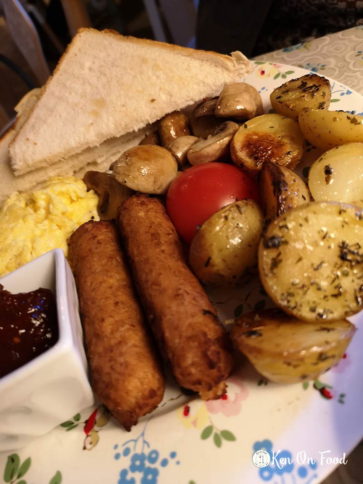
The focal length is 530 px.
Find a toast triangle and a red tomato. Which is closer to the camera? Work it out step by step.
Toast triangle: at (115, 92), depth: about 30.6 cm
Red tomato: at (205, 195), depth: about 24.4 cm
Compare the depths: 24.4 < 30.6
Answer: red tomato
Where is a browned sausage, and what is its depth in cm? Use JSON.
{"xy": [115, 325], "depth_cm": 21.4}
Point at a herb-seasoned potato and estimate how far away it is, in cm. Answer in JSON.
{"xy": [291, 344], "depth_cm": 18.2}
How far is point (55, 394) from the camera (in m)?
0.199
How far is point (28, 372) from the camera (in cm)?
18.6
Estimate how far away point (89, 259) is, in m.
0.239
